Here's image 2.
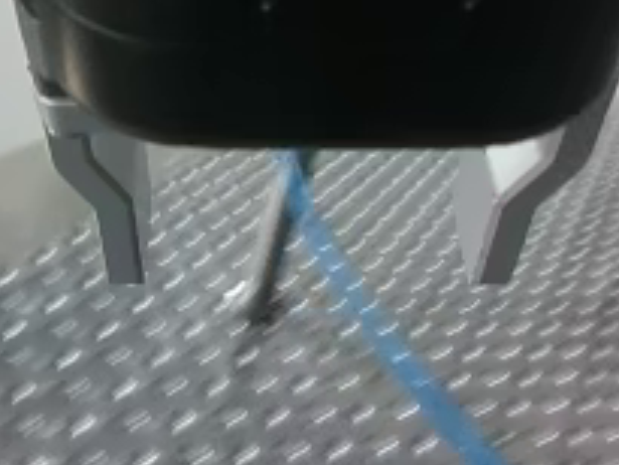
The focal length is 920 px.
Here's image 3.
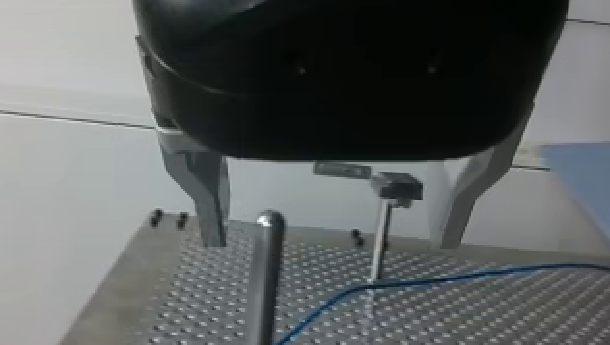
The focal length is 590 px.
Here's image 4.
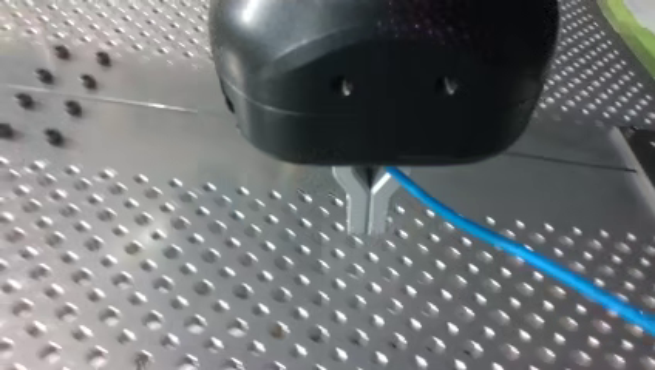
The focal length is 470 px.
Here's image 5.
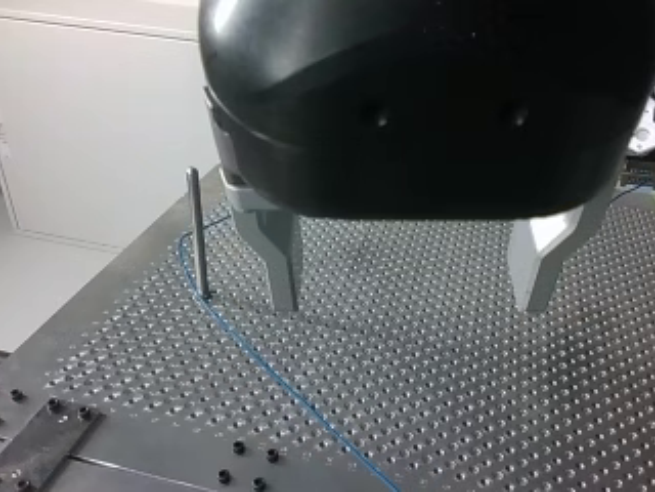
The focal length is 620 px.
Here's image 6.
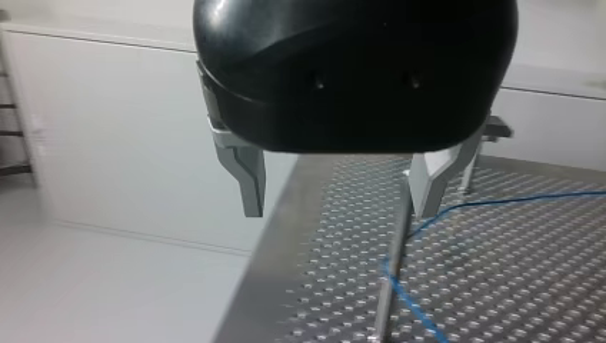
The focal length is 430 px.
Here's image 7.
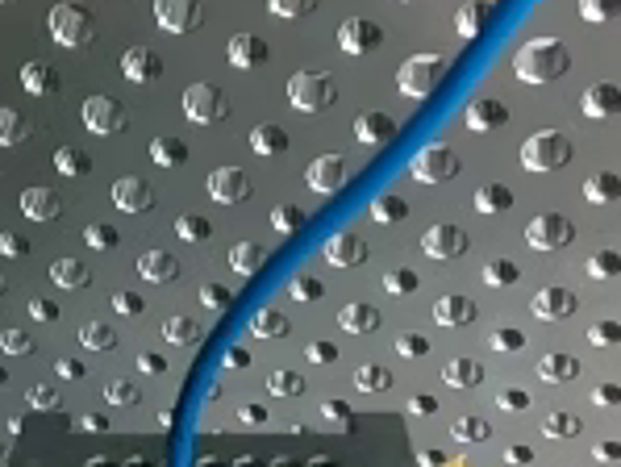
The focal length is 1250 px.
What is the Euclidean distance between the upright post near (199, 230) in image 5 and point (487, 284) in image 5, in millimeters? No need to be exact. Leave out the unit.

352

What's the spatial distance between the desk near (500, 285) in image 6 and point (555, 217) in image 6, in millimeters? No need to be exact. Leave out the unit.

200

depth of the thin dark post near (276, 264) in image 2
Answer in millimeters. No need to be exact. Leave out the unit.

304

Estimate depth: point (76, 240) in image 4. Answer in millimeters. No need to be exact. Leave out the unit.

251

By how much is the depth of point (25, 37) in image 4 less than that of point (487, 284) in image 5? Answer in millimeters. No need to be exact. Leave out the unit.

399

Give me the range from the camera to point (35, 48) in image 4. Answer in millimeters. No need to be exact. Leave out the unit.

352

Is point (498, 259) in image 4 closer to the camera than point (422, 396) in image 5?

Yes

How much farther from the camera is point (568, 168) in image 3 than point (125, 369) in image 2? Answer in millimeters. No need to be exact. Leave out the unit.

861

